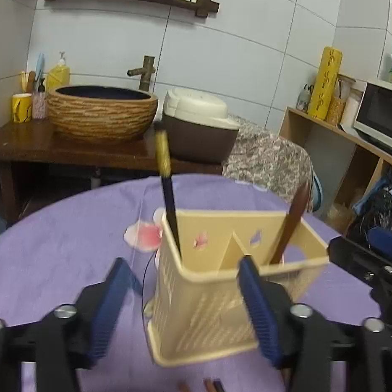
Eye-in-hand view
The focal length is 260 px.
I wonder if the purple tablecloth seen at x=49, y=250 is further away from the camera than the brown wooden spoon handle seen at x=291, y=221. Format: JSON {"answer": true}
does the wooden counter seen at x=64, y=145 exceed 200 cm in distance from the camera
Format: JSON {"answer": false}
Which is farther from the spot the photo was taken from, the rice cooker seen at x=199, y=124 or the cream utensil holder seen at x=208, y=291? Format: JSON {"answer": "rice cooker"}
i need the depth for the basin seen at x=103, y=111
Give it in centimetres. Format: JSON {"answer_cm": 65.2}
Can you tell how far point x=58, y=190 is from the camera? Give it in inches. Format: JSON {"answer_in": 37.0}
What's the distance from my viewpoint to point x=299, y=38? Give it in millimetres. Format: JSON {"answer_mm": 1067}
